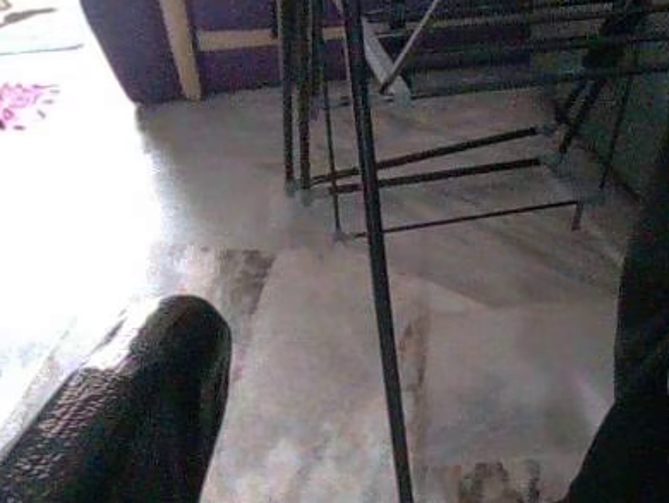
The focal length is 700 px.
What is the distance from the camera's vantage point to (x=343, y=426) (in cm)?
94.1

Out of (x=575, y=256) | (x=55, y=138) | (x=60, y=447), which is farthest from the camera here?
(x=55, y=138)

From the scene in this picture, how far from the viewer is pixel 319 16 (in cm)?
91.9

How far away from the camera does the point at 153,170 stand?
1448mm

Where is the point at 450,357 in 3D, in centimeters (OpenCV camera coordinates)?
(17.2, 15.8, 101.9)

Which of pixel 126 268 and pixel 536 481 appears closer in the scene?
pixel 536 481

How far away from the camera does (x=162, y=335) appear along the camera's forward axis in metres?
0.083

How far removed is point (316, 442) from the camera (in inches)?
36.44

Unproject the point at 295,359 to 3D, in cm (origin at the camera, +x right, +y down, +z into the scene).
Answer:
(-5.5, 16.1, 104.1)

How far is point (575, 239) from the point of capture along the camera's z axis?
1201mm

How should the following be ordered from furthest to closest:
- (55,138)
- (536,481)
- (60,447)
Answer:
(55,138)
(536,481)
(60,447)

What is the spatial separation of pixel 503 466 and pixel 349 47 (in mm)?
554

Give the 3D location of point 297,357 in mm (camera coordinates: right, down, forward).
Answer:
(-52, 158, 1041)

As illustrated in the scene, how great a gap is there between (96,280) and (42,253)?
137mm

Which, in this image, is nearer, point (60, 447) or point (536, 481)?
point (60, 447)

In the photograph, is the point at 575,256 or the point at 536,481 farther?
the point at 575,256

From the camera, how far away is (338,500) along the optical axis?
0.857 metres

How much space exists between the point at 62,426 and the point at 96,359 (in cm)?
1.2

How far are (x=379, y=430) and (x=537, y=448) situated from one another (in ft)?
0.695

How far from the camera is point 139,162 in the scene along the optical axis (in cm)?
147.8

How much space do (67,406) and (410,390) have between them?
938mm

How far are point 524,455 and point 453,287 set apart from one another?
33.0 centimetres

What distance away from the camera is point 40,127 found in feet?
5.255
